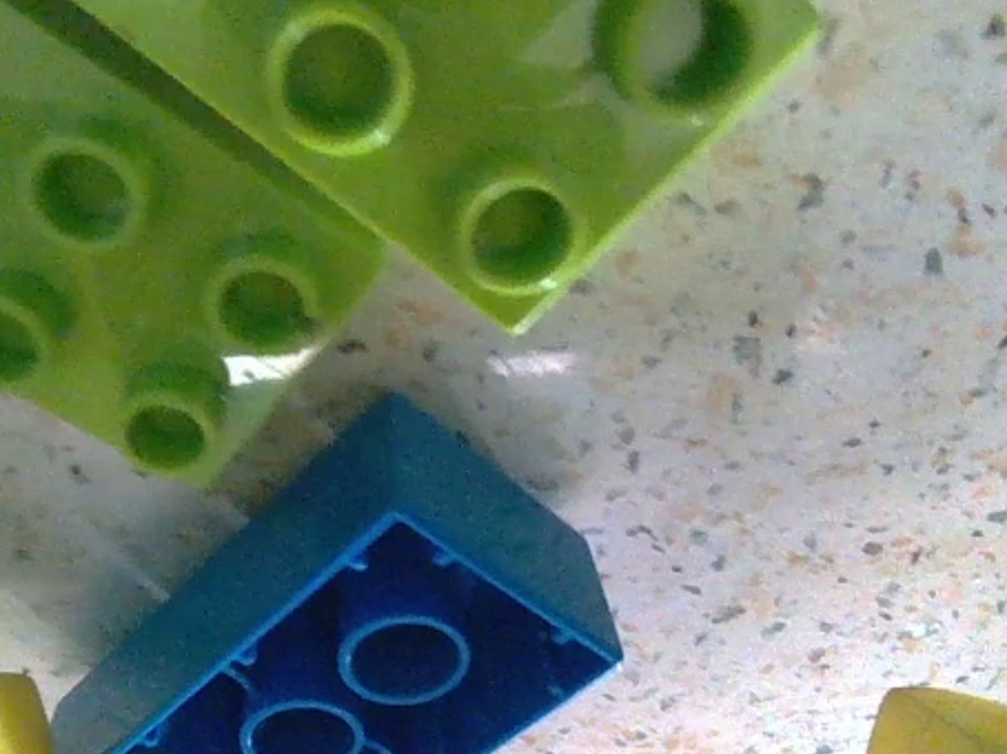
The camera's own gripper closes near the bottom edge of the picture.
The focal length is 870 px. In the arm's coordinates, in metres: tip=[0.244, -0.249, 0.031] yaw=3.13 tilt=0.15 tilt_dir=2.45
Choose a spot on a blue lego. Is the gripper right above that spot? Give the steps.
Blue lego: pixel (329, 706)
Spot straight below the gripper: (455, 728)
Gap right in the image ≈ -0.013 m
Gap up in the image ≈ 0.006 m
Image right, in the arm's axes = (cos(yaw), sin(yaw)) = (cos(3.13), sin(3.13)) = (-1.000, 0.012)
Image up, in the arm's axes = (-sin(yaw), cos(yaw)) = (-0.012, -1.000)
Move = gap right × image right + gap up × image up = -0.013 × (-1.000, 0.012) + 0.006 × (-0.012, -1.000) = (0.013, -0.006) m
Target = tip + move = (0.244, -0.249) + (0.013, -0.006) = (0.257, -0.255) m
Length of the move = √(0.013² + (-0.006)²) = 0.014 m
Lined up (within 0.02 m)? 0.014 < 0.02, so yes
